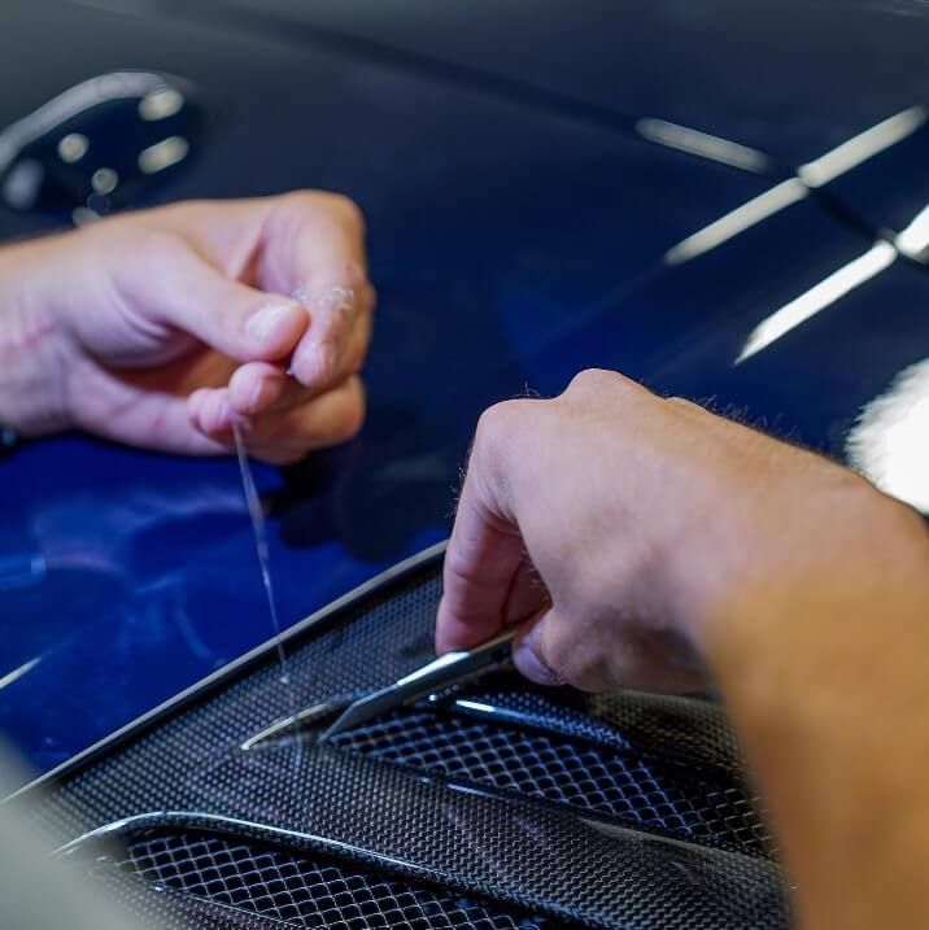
I'd like the distance from the camera to the carbon fiber trim. (Unit: m) No need to be exact. Around 0.72m.
what depth is the hood vent at <295, 883> at
(Unit: m) No need to be exact. Around 0.70m.
